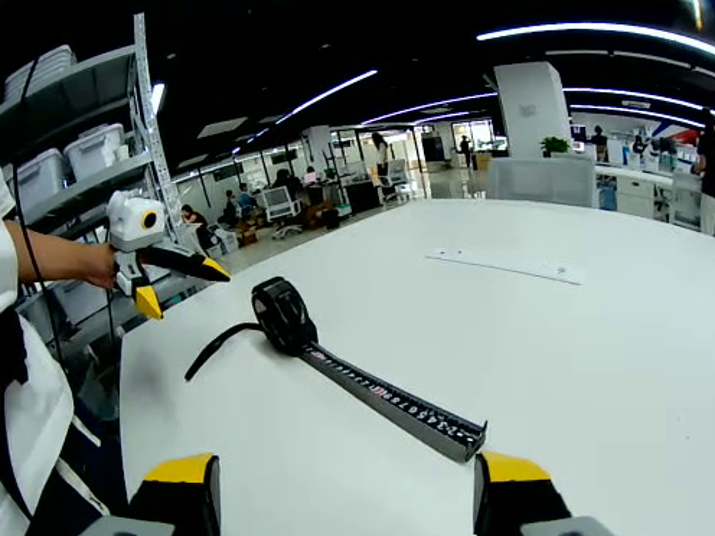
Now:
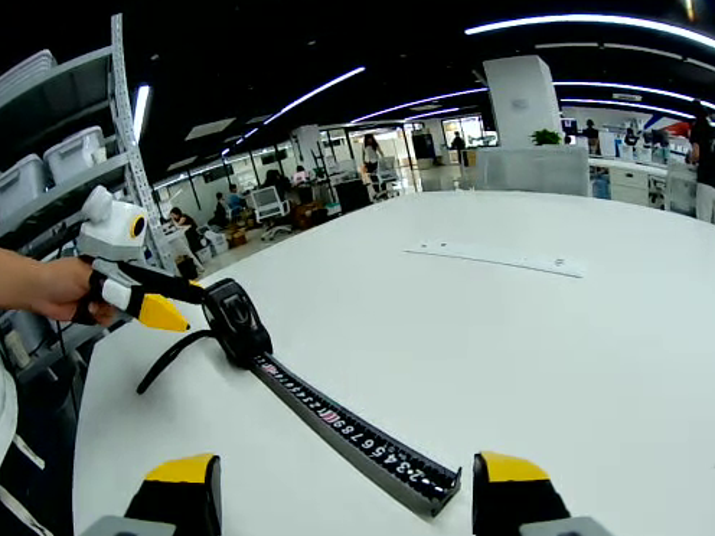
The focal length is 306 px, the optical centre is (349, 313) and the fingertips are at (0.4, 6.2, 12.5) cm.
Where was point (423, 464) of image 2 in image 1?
[458, 423]
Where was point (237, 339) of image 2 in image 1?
[288, 329]
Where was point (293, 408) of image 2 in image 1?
[345, 387]
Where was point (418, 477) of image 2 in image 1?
[455, 431]
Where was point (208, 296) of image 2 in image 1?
[262, 291]
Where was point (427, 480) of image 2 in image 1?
[461, 433]
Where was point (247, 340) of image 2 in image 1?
[297, 331]
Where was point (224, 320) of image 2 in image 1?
[277, 313]
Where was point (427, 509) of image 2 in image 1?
[462, 455]
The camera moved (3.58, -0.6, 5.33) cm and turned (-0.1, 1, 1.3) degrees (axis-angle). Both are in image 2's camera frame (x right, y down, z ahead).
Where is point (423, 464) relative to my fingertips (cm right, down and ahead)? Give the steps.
Same point in image 1: (458, 423)
Lens distortion: too large to triangulate
Estimated depth ~ 15.2 cm
Right of the camera ~ 4.1 cm
Down from the camera ~ 8.4 cm
From the fingertips = (right, down, depth) - fingertips = (4.1, 8.4, 15.2) - (0.4, 6.2, 12.5) = (3.7, 2.2, 2.7) cm
Between the fingers? no
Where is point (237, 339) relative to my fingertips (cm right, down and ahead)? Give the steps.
Same point in image 1: (288, 329)
Lens distortion: too large to triangulate
Estimated depth ~ 29.0 cm
Right of the camera ~ -11.2 cm
Down from the camera ~ 2.5 cm
From the fingertips = (right, down, depth) - fingertips = (-11.2, 2.5, 29.0) - (0.4, 6.2, 12.5) = (-11.6, -3.7, 16.5) cm
Between the fingers? no
